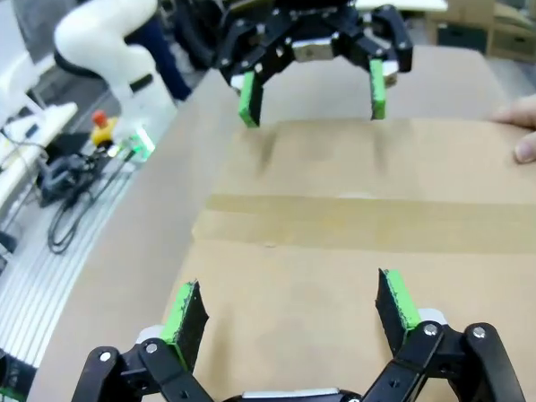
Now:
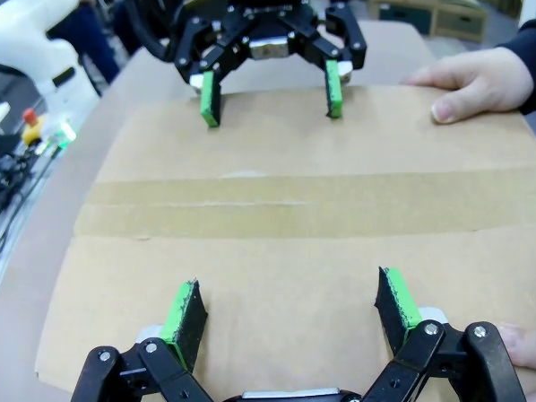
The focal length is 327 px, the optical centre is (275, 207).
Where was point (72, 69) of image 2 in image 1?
[150, 76]
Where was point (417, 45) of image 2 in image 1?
[485, 73]
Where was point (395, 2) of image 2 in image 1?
[452, 21]
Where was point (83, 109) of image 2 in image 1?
[160, 117]
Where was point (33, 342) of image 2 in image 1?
[114, 339]
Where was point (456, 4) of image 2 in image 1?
[511, 23]
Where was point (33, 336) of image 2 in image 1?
[115, 334]
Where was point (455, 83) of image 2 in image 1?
[531, 122]
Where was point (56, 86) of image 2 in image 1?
[133, 91]
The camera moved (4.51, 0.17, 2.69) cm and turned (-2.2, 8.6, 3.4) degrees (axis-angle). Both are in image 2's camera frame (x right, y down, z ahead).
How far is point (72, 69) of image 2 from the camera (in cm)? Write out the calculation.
Match in image 1: (150, 76)
Lens distortion: too large to triangulate
Estimated depth: about 53.2 cm
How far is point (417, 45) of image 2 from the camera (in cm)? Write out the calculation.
Match in image 1: (485, 73)
Lens distortion: too large to triangulate
Estimated depth: about 51.8 cm
